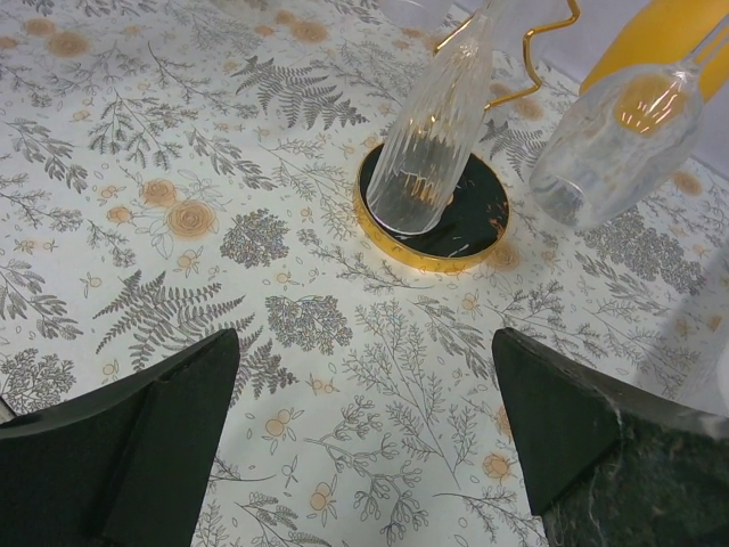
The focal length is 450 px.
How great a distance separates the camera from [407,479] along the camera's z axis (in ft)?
1.04

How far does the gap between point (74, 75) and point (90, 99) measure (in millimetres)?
38

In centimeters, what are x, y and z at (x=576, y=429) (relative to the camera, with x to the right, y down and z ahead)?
(4.3, 3.1, 9.0)

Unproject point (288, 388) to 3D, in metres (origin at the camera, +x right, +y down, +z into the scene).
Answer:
(-0.060, 0.082, 0.333)

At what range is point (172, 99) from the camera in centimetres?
45.2

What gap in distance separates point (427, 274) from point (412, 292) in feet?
0.08

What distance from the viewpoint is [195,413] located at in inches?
4.40

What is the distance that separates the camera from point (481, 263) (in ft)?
1.39

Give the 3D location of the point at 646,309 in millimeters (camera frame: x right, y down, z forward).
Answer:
(275, 30, 436)

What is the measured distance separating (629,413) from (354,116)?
0.47 m

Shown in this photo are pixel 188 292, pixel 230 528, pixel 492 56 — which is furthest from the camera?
pixel 188 292

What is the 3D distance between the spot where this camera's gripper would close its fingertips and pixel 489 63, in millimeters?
153

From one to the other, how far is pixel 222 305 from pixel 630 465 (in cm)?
32.5

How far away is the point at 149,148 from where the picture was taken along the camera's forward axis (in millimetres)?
417

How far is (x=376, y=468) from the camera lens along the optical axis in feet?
1.04

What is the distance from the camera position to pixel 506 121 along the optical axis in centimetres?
53.9

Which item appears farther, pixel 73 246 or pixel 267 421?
pixel 73 246

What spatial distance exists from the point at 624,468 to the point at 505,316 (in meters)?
0.34

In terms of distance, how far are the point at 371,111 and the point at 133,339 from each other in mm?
341

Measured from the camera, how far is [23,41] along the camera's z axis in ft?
1.48

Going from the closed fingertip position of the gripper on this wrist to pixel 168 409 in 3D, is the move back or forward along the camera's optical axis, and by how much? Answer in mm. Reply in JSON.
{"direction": "back", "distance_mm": 52}

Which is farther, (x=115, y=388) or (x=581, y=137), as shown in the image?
(x=581, y=137)

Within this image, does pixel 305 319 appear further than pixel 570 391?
Yes

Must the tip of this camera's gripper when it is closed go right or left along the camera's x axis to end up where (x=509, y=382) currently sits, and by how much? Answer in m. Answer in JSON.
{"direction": "right", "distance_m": 0.043}

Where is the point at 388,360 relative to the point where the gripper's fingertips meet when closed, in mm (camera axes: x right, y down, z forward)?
(17, 47, 210)

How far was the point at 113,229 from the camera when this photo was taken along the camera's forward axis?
0.37 m

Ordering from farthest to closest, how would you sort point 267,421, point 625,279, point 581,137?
1. point 625,279
2. point 267,421
3. point 581,137
